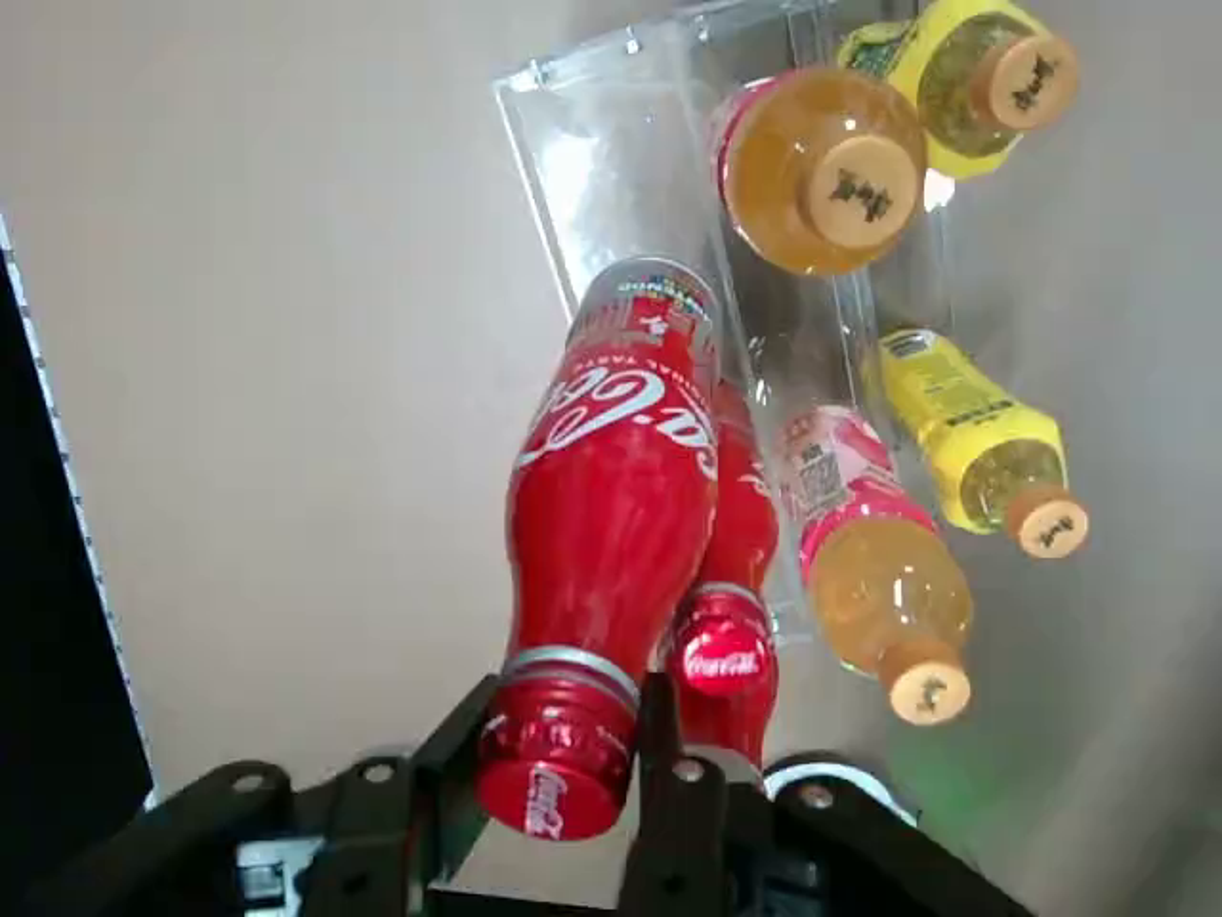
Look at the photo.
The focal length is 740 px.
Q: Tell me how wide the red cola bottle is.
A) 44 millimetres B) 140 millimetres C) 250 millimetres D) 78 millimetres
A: A)
